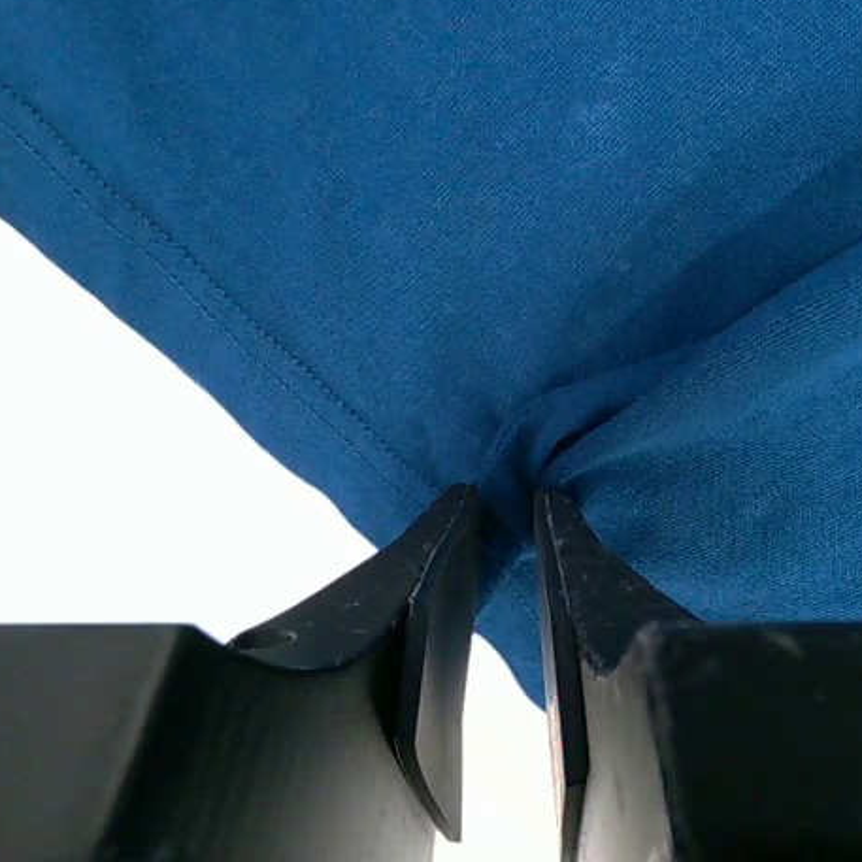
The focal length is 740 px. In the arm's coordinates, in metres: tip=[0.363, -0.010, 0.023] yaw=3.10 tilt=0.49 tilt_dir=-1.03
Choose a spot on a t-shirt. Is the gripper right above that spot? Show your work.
T-shirt: at (676, 202)
Spot straight below the gripper: (504, 497)
Offset right in the picture ≈ 0.030 m
Offset up in the picture ≈ 0.060 m
Picture right, in the arm's axes = (cos(yaw), sin(yaw)) = (cos(3.10), sin(3.10)) = (-0.999, 0.042)
Picture up, in the arm's axes = (-sin(yaw), cos(yaw)) = (-0.042, -0.999)
Move = offset right × picture right + offset up × picture up = 0.030 × (-0.999, 0.042) + 0.060 × (-0.042, -0.999) = (-0.032, -0.059) m
Target = tip + move = (0.363, -0.010) + (-0.032, -0.059) = (0.331, -0.069) m
Distance to move = √((-0.032)² + (-0.059)²) = 0.067 m
Lined up (within 0.02 m)? 0.067 ≥ 0.02, so no
